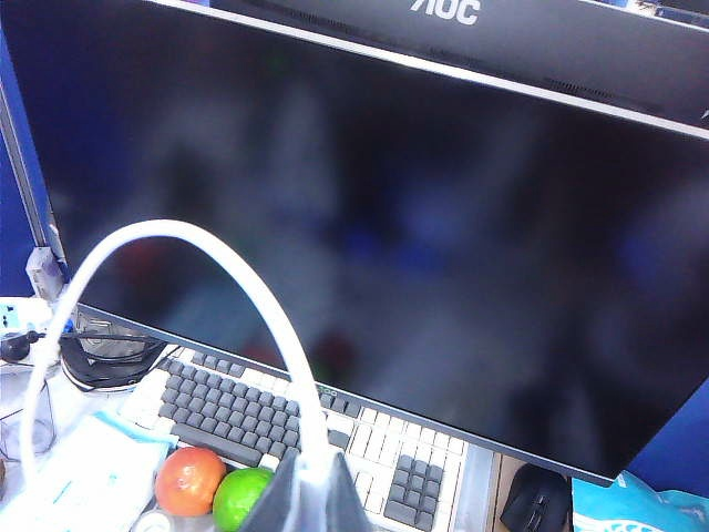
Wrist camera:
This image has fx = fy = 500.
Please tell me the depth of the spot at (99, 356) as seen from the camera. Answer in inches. approximately 27 inches
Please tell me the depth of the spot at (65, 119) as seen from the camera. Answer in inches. approximately 17 inches
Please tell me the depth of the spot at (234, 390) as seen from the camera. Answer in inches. approximately 27 inches
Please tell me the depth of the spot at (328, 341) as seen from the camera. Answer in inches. approximately 20 inches
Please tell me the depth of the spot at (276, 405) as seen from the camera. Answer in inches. approximately 26 inches
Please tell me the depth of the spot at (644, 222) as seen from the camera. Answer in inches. approximately 14 inches
